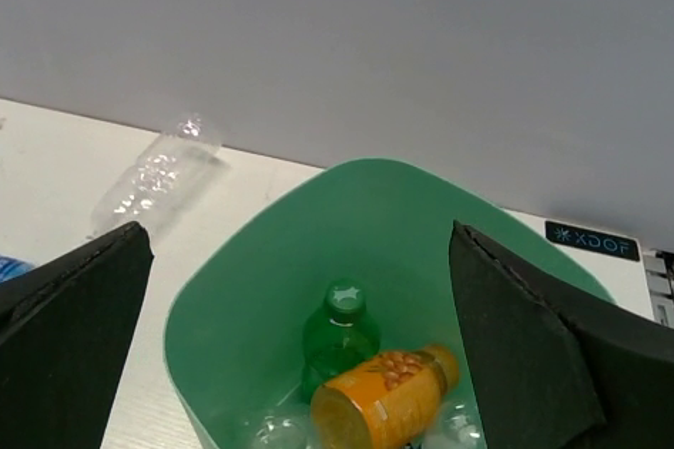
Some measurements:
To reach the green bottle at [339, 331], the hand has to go right.
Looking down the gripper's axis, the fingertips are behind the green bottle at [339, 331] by 9.0 centimeters.
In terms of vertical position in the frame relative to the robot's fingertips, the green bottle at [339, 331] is further down.
